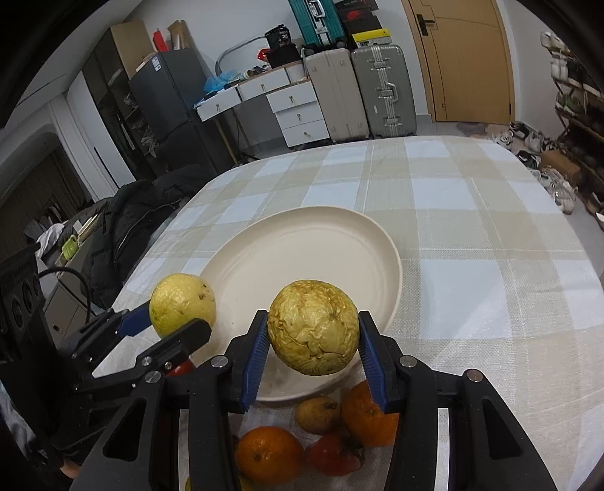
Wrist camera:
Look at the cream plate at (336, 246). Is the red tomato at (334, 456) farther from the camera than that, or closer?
closer
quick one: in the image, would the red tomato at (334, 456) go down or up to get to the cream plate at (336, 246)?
up
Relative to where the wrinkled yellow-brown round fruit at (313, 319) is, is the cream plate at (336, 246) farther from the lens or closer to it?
farther
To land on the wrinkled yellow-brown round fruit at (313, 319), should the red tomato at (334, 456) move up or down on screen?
up
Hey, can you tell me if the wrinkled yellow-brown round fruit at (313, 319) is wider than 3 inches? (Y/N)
N
